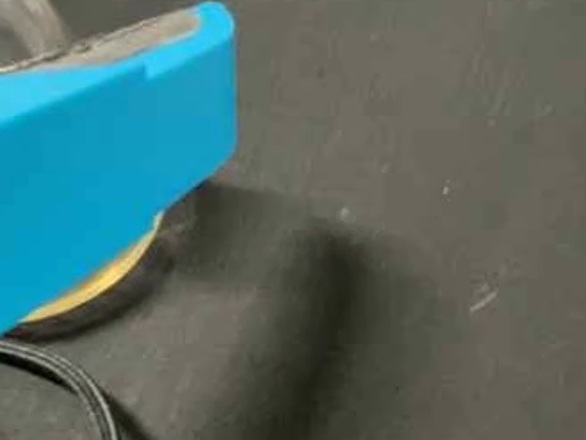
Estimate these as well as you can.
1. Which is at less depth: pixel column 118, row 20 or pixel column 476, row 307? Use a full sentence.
Of pixel column 118, row 20 and pixel column 476, row 307, nearest the camera position is pixel column 476, row 307.
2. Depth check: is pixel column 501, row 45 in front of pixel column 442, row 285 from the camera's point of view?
no
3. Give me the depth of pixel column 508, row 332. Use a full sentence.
As far as I can tell, pixel column 508, row 332 is 20.8cm from the camera.
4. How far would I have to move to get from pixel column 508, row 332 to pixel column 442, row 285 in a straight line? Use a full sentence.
The distance separating pixel column 508, row 332 and pixel column 442, row 285 is roughly 2.1cm.
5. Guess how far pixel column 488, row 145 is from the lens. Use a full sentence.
Relative to the camera, pixel column 488, row 145 sits at a depth of 25.1cm.
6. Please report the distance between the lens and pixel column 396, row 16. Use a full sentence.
The camera sees pixel column 396, row 16 at a depth of 29.7cm.
